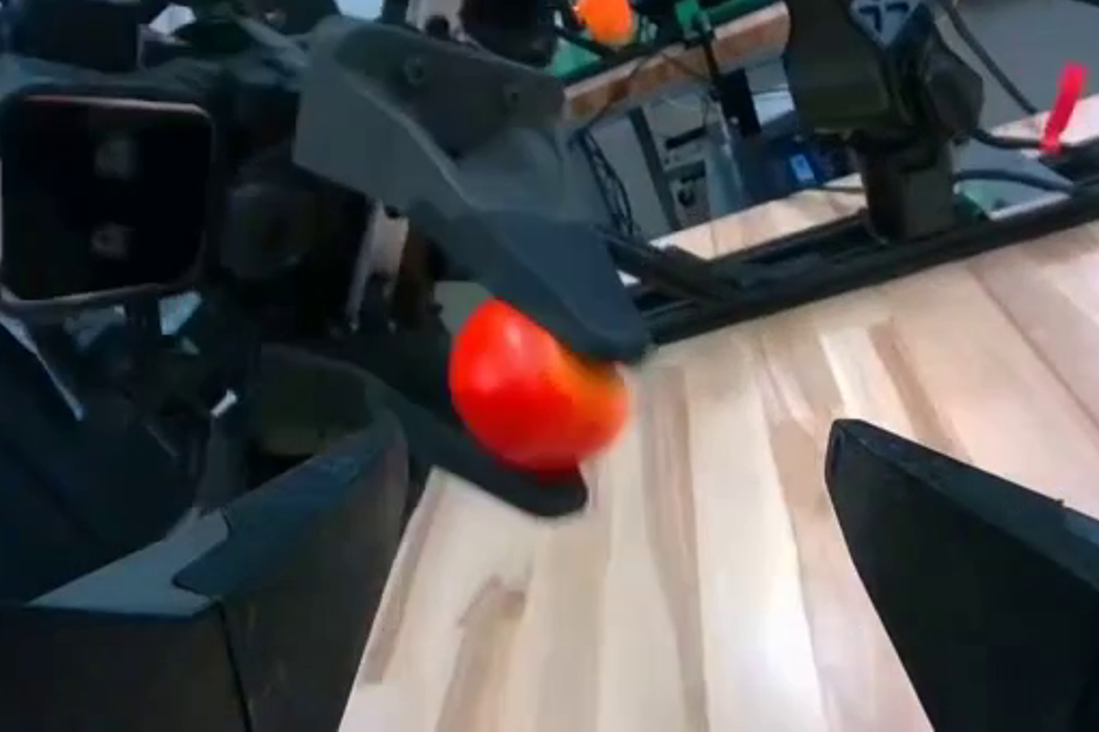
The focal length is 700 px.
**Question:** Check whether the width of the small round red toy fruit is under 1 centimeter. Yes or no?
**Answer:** No.

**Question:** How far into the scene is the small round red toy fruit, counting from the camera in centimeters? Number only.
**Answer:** 11.3

